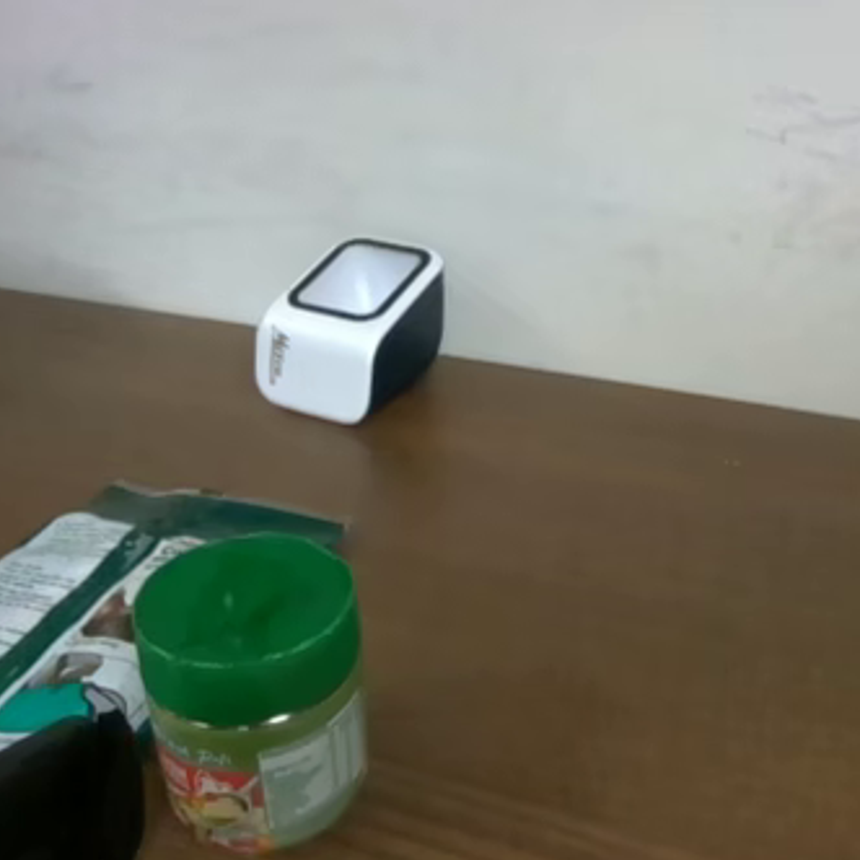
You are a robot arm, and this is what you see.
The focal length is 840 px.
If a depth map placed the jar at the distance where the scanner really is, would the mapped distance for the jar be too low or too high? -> Too high.
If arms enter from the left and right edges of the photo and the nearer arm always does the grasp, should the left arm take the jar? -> Yes.
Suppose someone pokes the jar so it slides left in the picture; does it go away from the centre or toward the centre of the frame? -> Away from the centre.
